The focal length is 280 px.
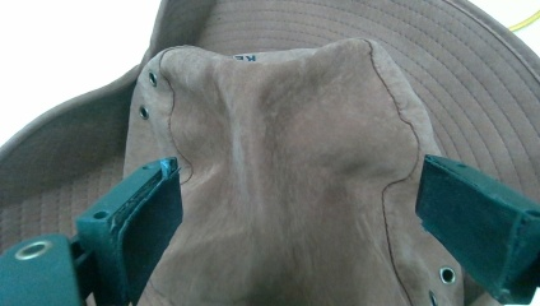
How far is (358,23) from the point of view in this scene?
0.663ft

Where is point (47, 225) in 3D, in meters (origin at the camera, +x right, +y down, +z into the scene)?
(-0.138, 0.044, 0.170)

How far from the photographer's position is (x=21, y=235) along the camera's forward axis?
0.160m

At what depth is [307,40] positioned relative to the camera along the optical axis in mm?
208

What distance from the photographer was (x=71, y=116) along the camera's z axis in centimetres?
15.7

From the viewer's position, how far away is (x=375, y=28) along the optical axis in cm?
20.0

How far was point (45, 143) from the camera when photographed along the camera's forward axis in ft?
0.514

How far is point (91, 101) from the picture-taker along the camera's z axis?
15.6 cm

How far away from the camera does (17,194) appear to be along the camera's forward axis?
157 mm
